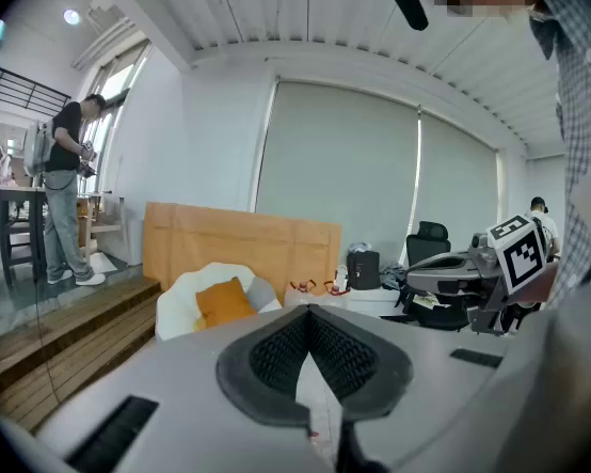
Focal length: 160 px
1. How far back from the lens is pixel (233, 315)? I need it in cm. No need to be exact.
About 94 cm.
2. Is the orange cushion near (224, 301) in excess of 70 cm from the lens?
Yes.
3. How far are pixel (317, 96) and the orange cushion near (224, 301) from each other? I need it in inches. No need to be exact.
I get 83 in.
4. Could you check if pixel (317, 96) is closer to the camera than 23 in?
No.
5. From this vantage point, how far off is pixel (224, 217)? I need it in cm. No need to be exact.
The depth is 136 cm.
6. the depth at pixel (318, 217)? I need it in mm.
1575 mm.
